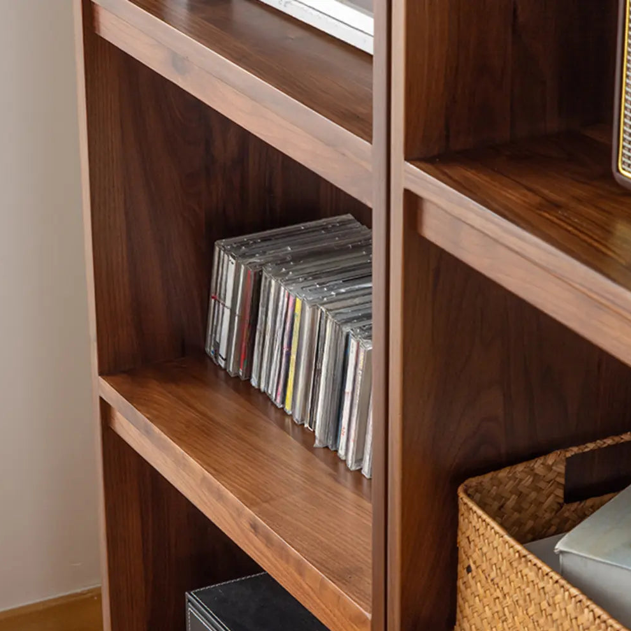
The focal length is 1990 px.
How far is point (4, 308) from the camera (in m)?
2.635
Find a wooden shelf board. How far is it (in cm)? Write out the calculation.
Position in the image: (256, 482)
Endpoints: (136, 370), (371, 595)
Size in pixels = √((371 - 136)² + (595 - 370)²) = 325 px
True size ≈ 32.2 cm
Depth = focal length · true size / size in pixels = 1990 · 32.2 / 325 = 197.2 cm
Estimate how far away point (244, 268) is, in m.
2.130
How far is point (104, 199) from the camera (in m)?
2.127
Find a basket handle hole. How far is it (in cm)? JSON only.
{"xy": [609, 468], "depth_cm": 177.5}
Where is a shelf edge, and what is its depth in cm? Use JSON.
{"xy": [239, 524], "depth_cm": 193.4}
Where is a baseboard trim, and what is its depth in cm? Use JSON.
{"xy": [31, 628], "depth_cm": 282.9}
